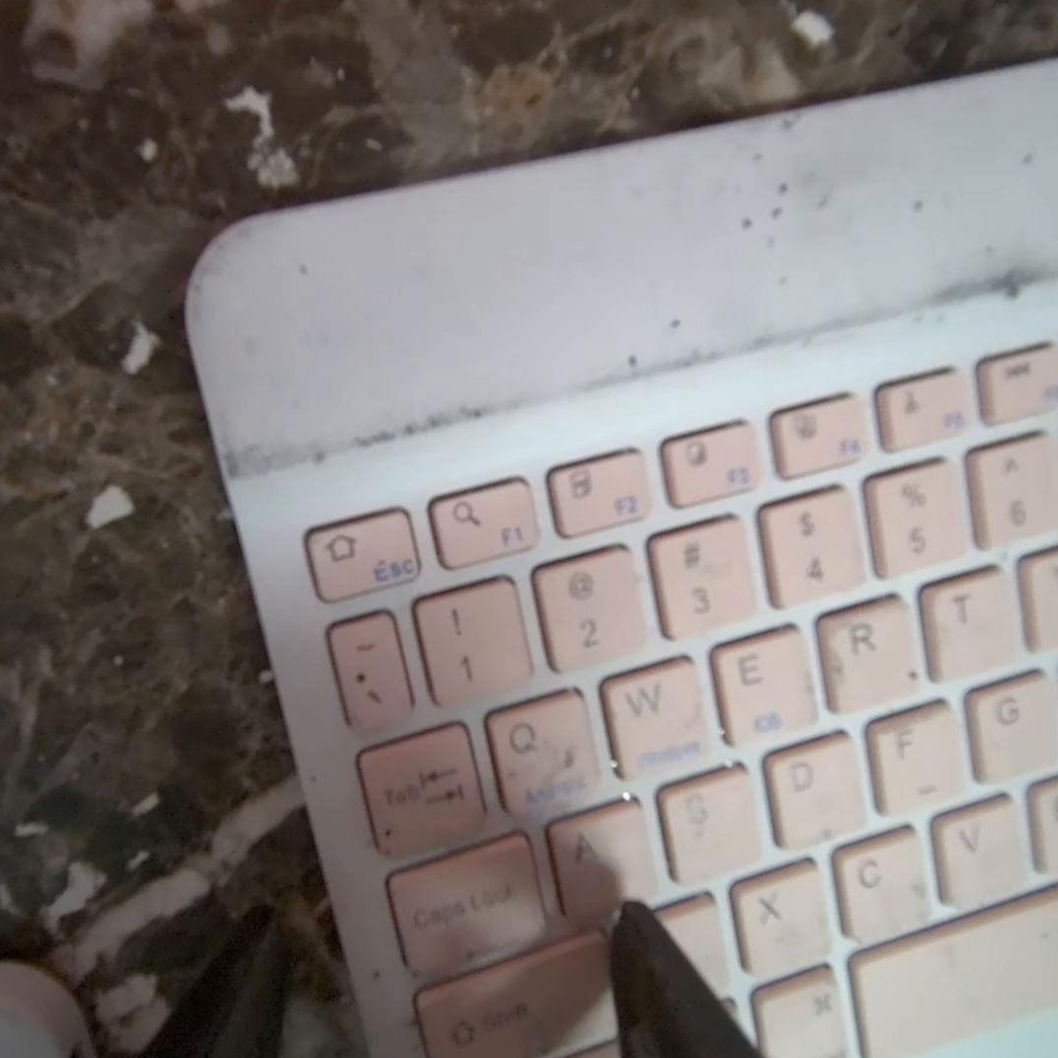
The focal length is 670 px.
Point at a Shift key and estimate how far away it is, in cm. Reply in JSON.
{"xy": [532, 1007], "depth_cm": 9.6}
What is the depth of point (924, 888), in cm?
10.1
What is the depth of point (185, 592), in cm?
9.2
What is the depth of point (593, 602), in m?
0.093
